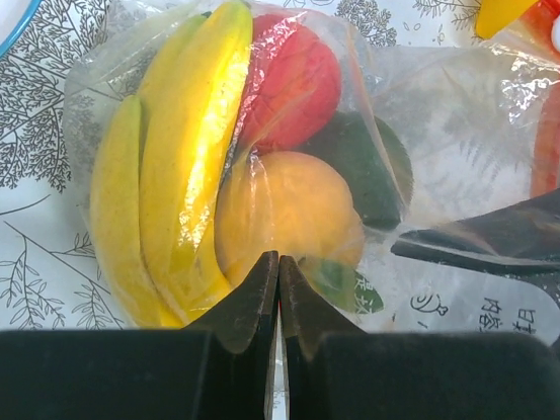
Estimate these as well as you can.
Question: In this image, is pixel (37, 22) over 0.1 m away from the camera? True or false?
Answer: True.

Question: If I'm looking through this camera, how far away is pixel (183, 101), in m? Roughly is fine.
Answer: 0.16 m.

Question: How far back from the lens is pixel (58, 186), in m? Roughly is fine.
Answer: 0.19 m.

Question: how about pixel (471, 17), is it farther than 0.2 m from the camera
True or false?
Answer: True.

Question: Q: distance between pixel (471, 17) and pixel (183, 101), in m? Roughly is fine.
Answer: 0.29 m.

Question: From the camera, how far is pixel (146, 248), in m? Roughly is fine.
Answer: 0.16 m.

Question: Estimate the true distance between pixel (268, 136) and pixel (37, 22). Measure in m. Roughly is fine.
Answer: 0.11 m.

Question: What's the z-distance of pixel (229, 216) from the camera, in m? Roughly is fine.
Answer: 0.18 m.

